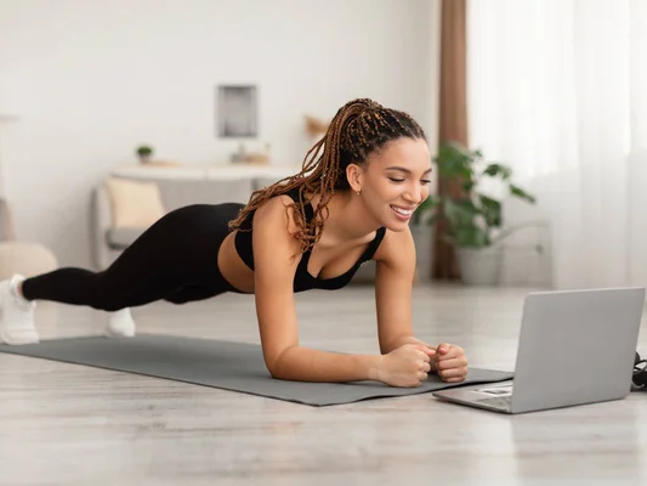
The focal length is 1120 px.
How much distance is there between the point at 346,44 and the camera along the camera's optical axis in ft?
28.2

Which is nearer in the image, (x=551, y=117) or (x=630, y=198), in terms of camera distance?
(x=630, y=198)

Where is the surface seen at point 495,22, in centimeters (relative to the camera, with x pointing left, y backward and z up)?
(-119, -773, 152)

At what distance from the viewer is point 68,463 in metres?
1.77

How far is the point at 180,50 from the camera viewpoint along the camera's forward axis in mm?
8462

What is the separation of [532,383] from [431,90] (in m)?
6.64

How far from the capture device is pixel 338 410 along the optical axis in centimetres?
225

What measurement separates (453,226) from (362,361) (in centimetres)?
551

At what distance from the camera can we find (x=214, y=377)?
9.16 feet

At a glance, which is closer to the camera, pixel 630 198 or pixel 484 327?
pixel 484 327

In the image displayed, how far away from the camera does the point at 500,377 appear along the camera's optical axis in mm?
2657

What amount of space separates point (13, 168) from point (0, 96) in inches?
26.4

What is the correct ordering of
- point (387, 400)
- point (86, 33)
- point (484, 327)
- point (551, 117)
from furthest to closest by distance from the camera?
point (86, 33), point (551, 117), point (484, 327), point (387, 400)

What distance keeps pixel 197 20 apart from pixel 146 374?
19.6 ft

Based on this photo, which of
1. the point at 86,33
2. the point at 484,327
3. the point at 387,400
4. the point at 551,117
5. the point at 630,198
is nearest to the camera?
the point at 387,400

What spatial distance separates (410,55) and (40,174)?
2965mm

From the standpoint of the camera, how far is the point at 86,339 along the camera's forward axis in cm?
381

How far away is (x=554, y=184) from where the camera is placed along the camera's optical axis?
6.90 m

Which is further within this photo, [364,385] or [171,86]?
[171,86]

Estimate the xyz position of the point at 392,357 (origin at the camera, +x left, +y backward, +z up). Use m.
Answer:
(-0.15, -2.44, -0.25)

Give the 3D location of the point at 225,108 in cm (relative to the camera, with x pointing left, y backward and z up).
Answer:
(75, -854, 103)

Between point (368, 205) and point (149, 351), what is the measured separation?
3.96 feet

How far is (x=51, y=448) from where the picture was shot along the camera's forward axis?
1.90m
